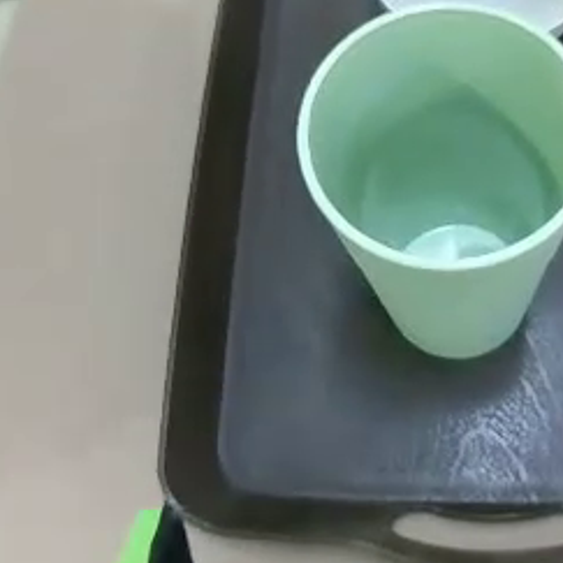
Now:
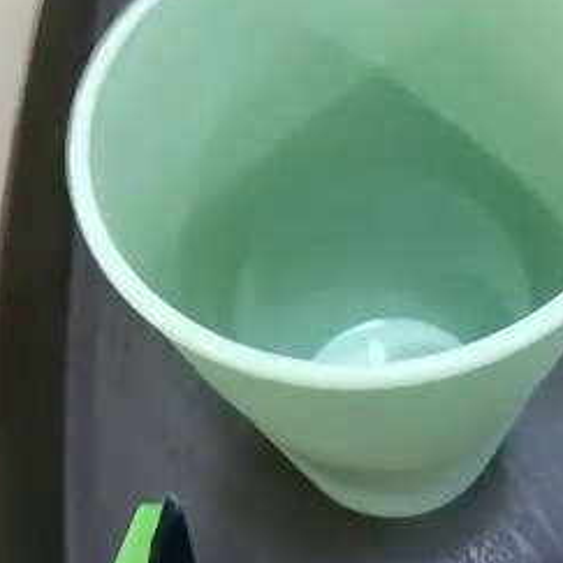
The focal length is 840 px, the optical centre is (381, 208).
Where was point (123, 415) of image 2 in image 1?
[273, 269]
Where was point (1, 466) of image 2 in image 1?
[187, 296]
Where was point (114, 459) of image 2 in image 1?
[263, 298]
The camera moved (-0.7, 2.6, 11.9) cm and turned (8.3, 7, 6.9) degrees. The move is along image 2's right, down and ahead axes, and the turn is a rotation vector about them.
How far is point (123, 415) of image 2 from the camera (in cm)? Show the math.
Same point in image 1: (273, 269)
Lens distortion: too large to triangulate
Depth by eye ≈ 26.0 cm
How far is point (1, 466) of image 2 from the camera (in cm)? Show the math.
Same point in image 1: (187, 296)
Lens distortion: too large to triangulate
Depth by eye ≈ 23.0 cm
